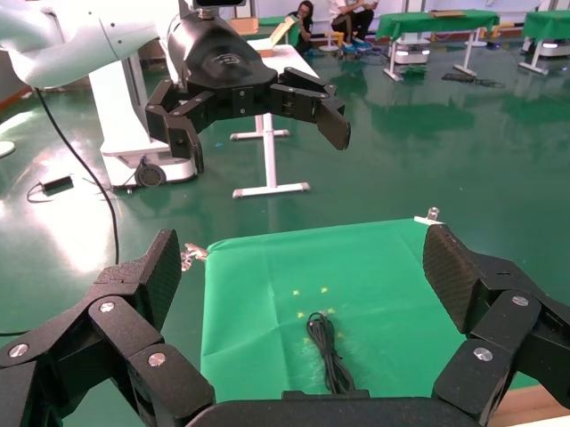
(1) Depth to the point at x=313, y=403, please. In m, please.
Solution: 0.069 meters
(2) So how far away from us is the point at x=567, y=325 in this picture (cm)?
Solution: 9.4 centimeters
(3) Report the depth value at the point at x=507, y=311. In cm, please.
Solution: 9.6 centimeters
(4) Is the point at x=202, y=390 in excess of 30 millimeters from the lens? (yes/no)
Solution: Yes
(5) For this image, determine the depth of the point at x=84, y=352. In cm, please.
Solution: 9.1 centimeters
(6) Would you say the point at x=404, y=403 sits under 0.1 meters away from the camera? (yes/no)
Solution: Yes
